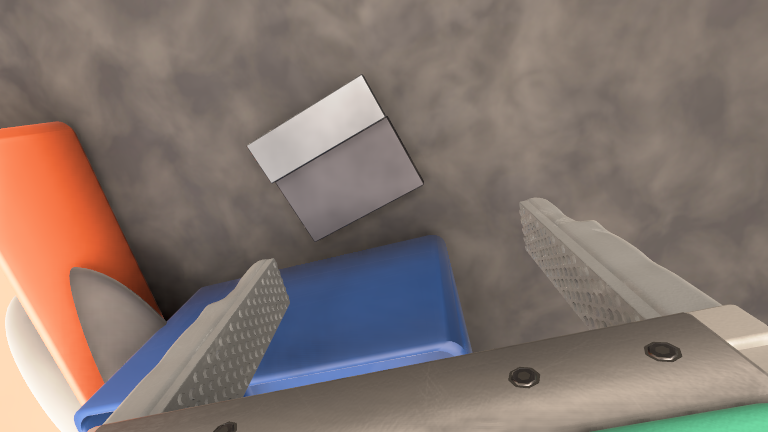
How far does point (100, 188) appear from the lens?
0.299 m

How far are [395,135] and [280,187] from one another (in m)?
0.088

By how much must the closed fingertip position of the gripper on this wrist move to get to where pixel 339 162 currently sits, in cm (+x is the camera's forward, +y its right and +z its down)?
(9.1, -3.7, -5.3)

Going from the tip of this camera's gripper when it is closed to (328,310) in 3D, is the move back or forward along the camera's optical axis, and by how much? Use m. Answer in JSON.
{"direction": "forward", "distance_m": 0.044}

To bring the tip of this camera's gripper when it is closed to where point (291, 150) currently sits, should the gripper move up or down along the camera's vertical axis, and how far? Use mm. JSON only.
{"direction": "up", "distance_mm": 60}

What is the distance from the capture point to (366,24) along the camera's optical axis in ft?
0.837

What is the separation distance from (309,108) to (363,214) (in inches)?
3.13

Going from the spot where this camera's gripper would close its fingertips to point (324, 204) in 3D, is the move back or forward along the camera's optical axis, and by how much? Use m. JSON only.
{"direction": "forward", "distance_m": 0.101}

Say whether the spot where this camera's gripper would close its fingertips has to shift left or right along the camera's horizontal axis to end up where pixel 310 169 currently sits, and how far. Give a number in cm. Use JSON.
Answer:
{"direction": "left", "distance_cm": 5.7}

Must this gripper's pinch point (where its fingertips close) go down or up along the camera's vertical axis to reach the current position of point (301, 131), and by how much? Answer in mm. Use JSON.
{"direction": "up", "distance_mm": 72}

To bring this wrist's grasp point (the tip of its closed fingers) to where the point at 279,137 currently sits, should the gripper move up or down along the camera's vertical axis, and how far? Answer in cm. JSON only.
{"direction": "up", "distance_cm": 6.9}

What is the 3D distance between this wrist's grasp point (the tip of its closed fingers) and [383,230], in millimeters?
115

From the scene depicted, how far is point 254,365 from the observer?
0.145m

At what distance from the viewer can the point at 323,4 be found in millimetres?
253

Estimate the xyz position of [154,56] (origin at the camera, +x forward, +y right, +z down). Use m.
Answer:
(0.270, -0.152, -0.105)

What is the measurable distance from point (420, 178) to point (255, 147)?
0.111 metres

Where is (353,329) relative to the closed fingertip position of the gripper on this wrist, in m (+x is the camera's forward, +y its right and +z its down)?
(0.018, -0.022, 0.039)

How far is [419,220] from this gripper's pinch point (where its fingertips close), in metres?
0.112

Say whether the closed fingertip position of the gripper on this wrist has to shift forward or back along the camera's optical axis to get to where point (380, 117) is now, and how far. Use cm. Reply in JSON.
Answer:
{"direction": "forward", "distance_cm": 7.3}

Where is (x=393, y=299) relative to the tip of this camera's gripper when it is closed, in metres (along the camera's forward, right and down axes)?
(0.035, -0.002, 0.028)
